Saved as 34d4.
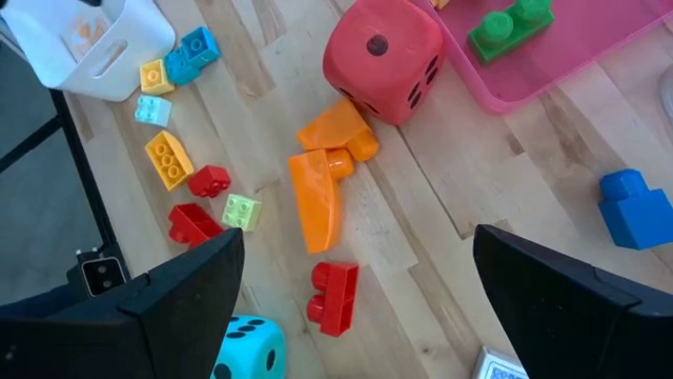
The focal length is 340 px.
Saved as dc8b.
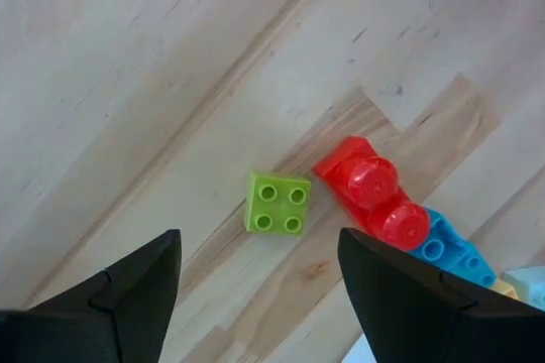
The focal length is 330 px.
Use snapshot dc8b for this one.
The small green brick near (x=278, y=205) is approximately 34mm in width.
